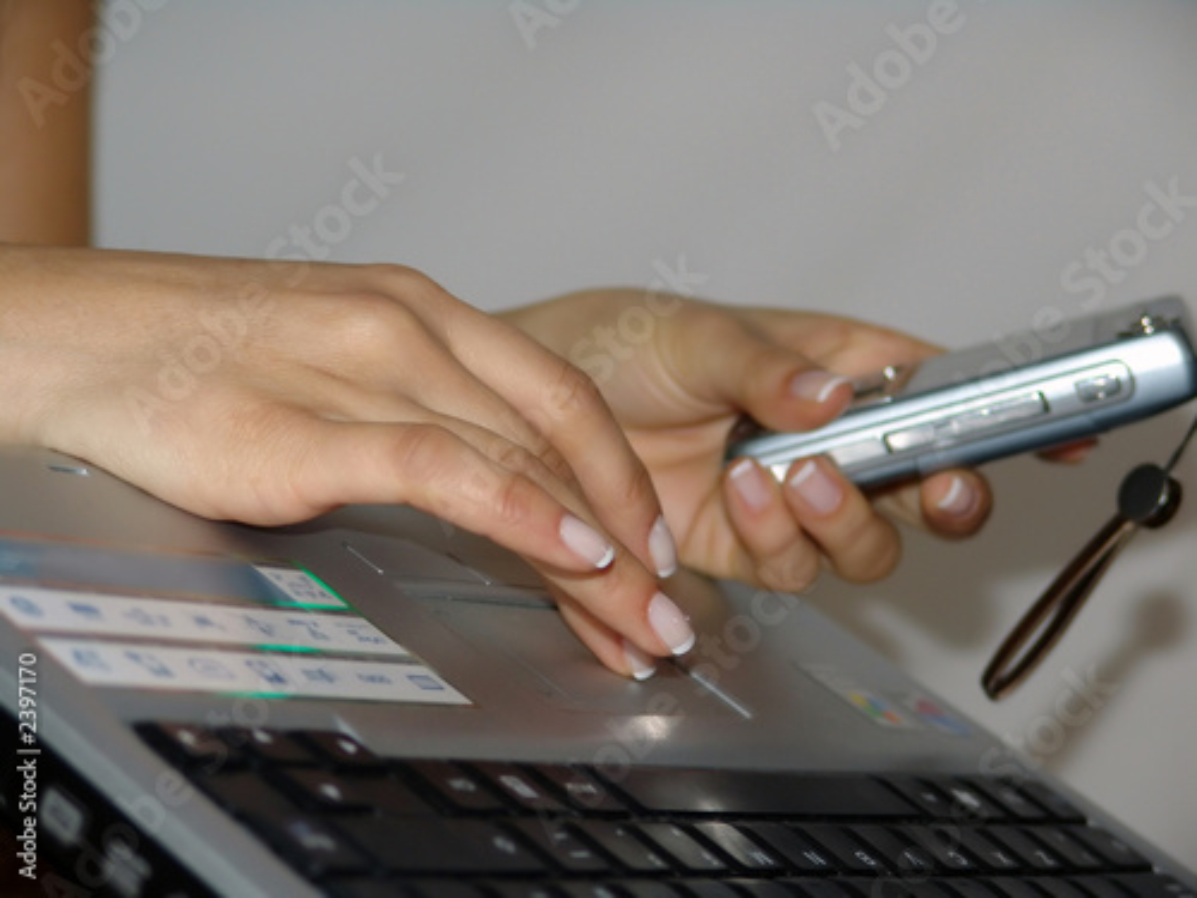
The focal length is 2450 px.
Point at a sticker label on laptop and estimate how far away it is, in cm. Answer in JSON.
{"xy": [247, 671], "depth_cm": 50.3}
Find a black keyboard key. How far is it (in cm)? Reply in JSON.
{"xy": [760, 793], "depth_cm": 57.9}
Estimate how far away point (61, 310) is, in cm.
60.1
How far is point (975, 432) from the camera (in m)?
0.762
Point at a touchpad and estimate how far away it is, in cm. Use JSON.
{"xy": [566, 662], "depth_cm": 61.6}
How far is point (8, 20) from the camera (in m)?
0.867
